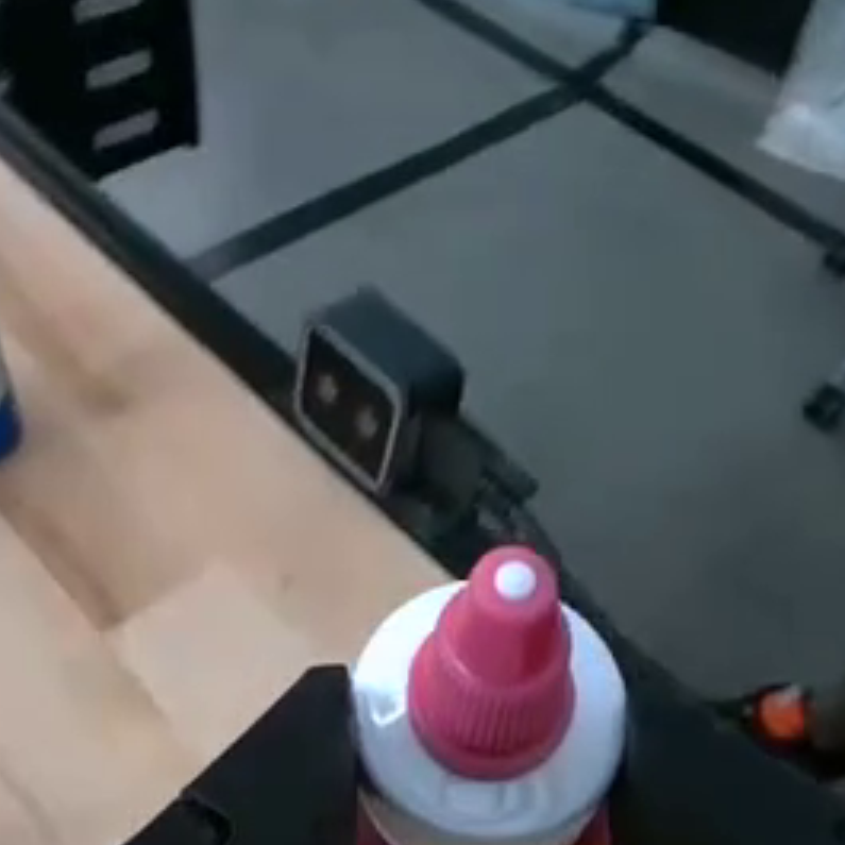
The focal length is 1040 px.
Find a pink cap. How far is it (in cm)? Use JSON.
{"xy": [489, 671], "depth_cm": 8.6}
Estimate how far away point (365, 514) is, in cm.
34.0
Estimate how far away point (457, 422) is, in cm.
30.9
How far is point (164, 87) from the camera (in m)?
0.692
